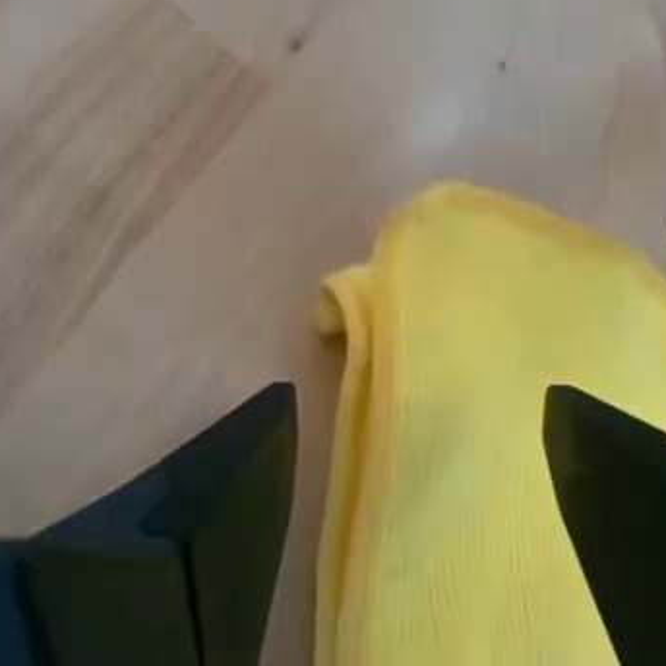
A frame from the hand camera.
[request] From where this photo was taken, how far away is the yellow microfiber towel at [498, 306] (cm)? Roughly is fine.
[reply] 15 cm
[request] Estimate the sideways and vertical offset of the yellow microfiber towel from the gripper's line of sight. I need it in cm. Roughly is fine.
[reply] Right by 2 cm, up by 1 cm
